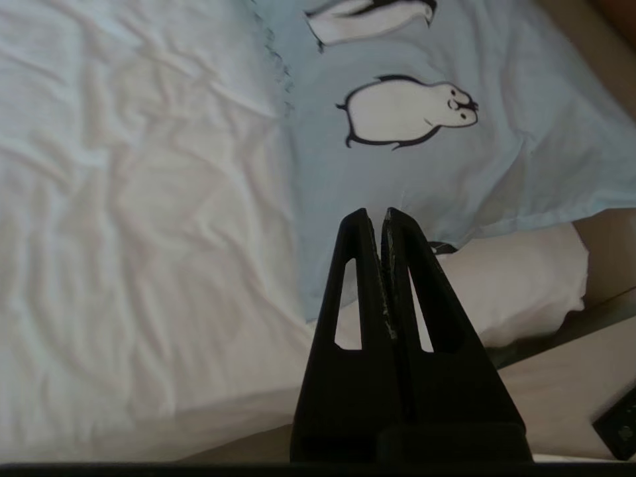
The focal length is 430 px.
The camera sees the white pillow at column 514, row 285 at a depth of 0.459 meters.
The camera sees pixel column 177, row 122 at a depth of 0.499 meters.
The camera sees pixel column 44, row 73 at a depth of 0.517 meters.
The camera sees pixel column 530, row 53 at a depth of 0.391 meters.
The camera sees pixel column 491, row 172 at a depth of 0.371 meters.
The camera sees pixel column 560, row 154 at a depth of 0.379 meters.
